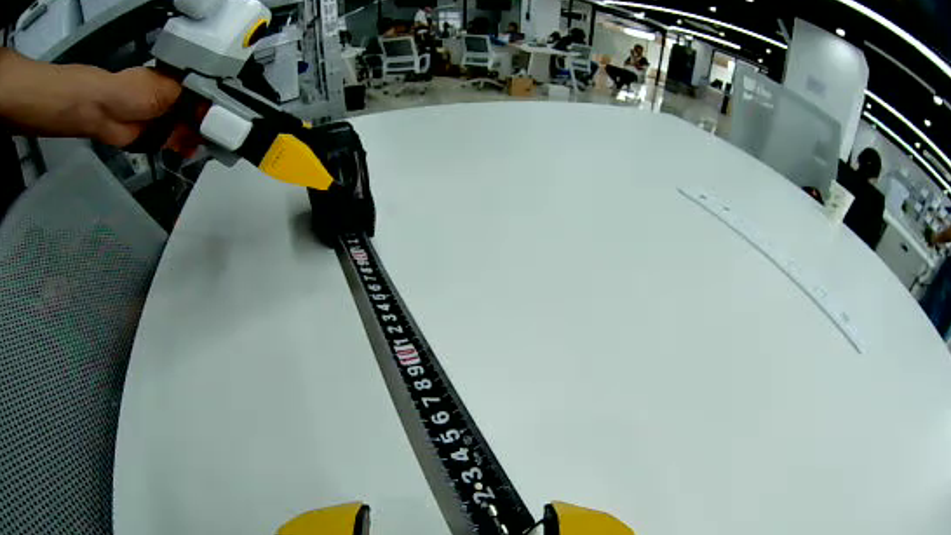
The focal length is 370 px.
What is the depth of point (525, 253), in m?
0.263
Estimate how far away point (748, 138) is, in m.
0.719
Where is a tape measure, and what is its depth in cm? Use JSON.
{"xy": [497, 516], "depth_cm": 12.4}
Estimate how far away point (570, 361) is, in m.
0.195
